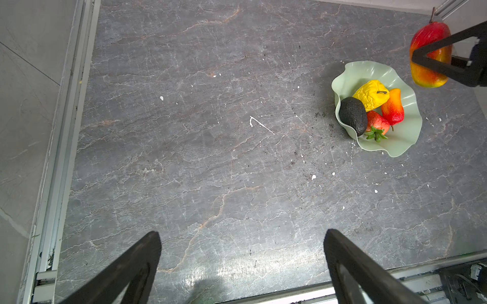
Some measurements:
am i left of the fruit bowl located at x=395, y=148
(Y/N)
Y
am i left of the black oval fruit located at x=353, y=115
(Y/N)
Y
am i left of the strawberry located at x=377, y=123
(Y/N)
Y
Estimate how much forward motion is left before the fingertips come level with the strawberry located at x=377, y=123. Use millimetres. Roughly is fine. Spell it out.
three hundred sixteen millimetres
